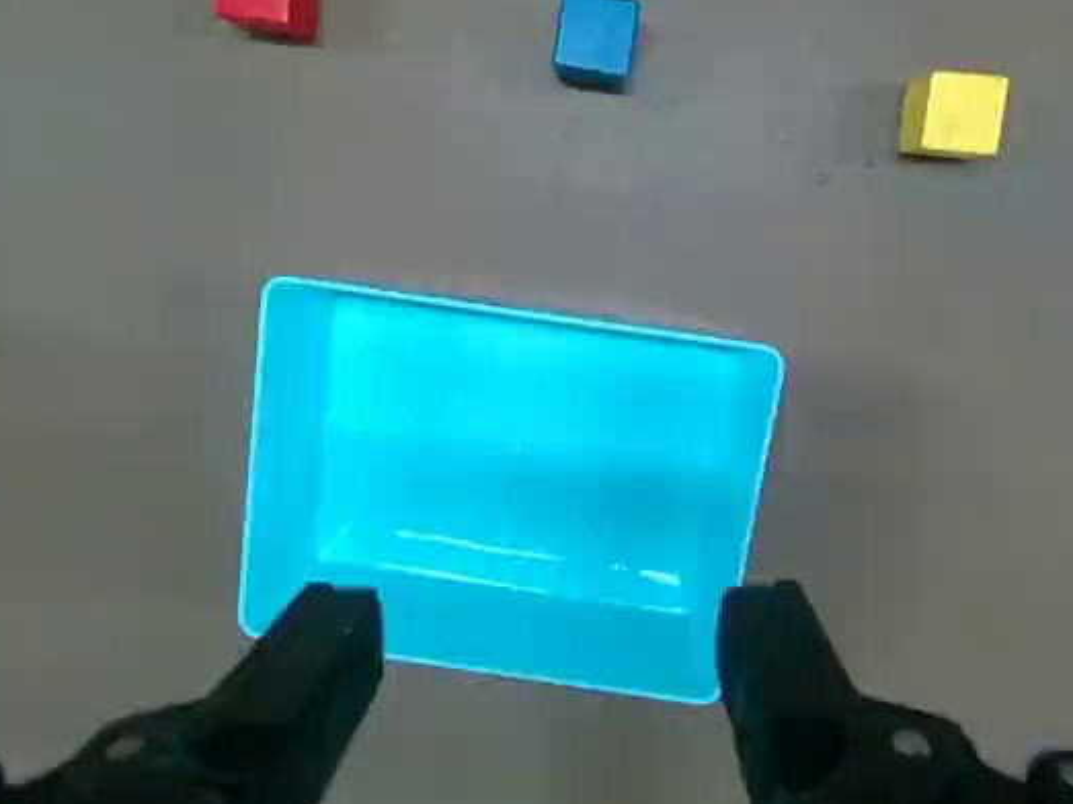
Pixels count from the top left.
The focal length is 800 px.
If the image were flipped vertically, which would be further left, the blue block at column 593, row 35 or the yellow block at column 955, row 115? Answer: the blue block
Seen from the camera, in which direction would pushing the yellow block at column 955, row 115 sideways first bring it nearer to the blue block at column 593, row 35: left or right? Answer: left
